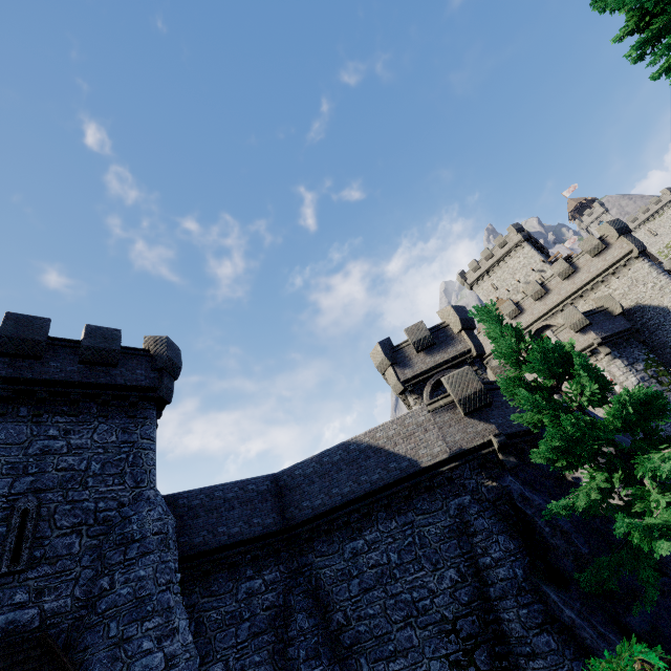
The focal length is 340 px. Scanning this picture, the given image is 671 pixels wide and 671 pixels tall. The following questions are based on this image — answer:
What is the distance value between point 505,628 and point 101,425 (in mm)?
16304

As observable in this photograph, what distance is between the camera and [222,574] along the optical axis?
46.1 ft

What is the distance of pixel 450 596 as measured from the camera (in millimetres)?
12703

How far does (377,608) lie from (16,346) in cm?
1713

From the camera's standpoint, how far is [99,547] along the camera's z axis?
10.9 metres

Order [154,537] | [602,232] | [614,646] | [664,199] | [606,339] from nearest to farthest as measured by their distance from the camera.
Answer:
[614,646], [154,537], [606,339], [602,232], [664,199]

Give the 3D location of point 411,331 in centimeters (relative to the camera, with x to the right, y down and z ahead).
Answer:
(501, -24, 2211)

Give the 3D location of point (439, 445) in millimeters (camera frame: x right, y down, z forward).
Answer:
(4608, 4840, 14820)

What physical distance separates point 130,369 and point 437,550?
15.1 metres

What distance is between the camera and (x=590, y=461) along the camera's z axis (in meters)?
9.38

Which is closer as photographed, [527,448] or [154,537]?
[154,537]

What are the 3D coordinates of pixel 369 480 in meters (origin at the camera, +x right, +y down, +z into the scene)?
(1.55, 6.59, 15.23)

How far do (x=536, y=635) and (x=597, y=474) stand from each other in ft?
19.0

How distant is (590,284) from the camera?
31.4m

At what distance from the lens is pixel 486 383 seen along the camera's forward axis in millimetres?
16078

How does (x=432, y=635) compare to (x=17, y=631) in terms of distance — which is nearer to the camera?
(x=17, y=631)

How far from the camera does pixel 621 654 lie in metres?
4.59

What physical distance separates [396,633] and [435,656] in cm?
146

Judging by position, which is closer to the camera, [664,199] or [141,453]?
[141,453]

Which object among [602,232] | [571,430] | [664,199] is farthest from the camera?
[664,199]

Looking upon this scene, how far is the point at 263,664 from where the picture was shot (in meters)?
12.7

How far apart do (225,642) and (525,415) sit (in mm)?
13782

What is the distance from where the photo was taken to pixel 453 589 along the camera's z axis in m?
12.8
